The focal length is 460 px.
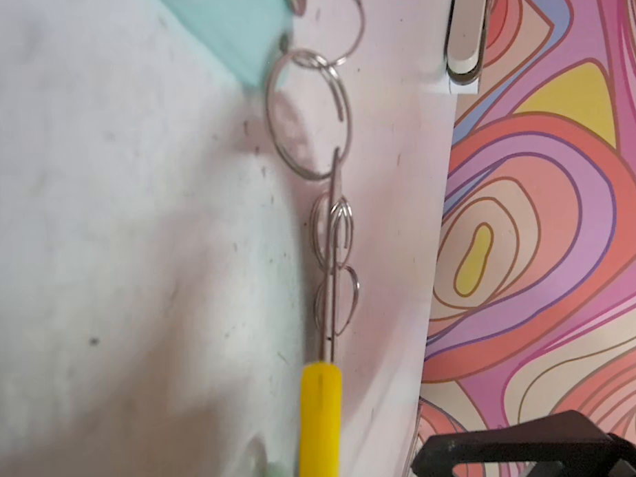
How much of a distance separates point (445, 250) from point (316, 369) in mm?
581

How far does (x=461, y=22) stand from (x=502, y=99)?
25.6cm

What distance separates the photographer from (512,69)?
57.4 cm

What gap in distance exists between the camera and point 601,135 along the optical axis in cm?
54.8

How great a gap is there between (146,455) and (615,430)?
0.675 meters

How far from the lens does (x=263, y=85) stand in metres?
0.091

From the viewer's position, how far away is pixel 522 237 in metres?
0.589

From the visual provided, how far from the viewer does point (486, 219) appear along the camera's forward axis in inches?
23.69

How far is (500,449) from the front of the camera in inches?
6.49

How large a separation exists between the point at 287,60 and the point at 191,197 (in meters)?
0.042

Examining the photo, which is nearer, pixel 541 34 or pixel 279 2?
pixel 279 2

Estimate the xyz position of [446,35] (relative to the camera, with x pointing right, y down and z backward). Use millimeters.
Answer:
(94, -138, -351)

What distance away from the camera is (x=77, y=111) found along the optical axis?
0.051 metres

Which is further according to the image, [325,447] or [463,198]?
[463,198]

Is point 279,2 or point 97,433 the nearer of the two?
point 97,433

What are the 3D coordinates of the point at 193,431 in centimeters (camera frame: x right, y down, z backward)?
(-2.3, 3.3, -8.2)

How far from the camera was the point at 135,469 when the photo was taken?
67 mm

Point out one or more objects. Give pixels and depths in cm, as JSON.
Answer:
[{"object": "yellow sleeve", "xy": [319, 425], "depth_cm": 6.7}]
